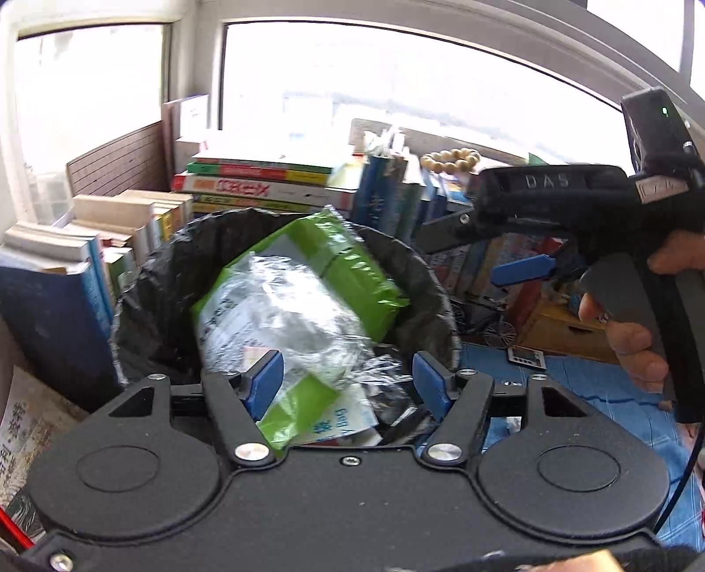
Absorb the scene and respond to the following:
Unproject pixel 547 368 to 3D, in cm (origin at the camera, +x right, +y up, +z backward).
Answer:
(37.2, -17.1, -52.5)

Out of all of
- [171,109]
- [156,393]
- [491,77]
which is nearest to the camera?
[156,393]

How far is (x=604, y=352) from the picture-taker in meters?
0.54

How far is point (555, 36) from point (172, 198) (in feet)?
2.35

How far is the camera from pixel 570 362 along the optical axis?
537 mm

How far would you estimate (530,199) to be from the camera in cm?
12.7

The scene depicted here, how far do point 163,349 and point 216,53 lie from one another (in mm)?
609

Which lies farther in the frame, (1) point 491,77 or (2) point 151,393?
(1) point 491,77

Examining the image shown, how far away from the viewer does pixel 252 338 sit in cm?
25.0

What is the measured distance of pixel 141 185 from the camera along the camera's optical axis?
1.691 ft

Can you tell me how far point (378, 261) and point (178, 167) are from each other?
47.0cm

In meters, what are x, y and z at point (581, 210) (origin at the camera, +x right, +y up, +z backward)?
(0.103, 0.030, -0.119)

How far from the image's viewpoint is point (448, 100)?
2.000ft

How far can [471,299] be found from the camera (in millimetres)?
548

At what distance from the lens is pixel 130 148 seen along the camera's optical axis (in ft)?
1.53

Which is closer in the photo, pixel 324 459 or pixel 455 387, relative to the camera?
pixel 324 459

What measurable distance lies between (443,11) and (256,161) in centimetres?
43.1

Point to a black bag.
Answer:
(150,308)

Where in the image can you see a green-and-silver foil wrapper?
(304, 282)
